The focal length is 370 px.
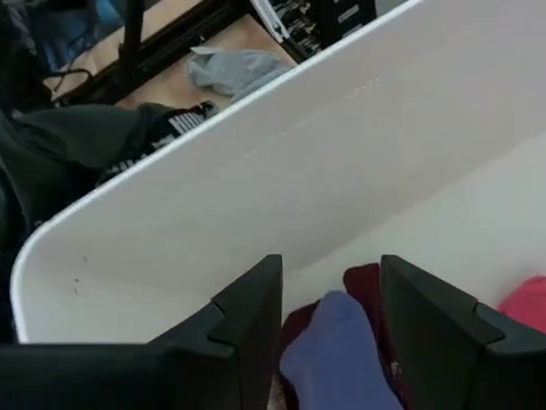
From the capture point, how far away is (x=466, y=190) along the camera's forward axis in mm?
311

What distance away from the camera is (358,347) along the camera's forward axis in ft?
0.806

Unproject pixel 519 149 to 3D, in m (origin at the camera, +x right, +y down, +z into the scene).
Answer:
(0.213, -0.048, 0.302)

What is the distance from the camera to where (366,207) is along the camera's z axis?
0.283 meters

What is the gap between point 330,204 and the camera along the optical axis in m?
0.253

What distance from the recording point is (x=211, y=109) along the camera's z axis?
519 mm

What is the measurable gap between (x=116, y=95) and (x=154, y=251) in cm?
49.2

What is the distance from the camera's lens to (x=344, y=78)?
0.157 metres

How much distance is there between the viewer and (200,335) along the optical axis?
61mm

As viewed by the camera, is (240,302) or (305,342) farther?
(305,342)

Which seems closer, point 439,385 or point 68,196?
point 439,385

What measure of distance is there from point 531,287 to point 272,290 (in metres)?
0.266

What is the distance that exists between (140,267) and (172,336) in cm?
15.6

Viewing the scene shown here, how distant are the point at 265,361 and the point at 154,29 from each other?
2.251ft

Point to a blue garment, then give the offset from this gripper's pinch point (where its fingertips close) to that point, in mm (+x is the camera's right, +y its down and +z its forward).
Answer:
(337,359), offset (25, 84, 136)

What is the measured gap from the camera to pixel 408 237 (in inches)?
12.42

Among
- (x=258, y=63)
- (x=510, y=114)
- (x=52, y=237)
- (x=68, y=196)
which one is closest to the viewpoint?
(x=52, y=237)

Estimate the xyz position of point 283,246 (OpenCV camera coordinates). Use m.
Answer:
(0.009, 0.031, 0.277)
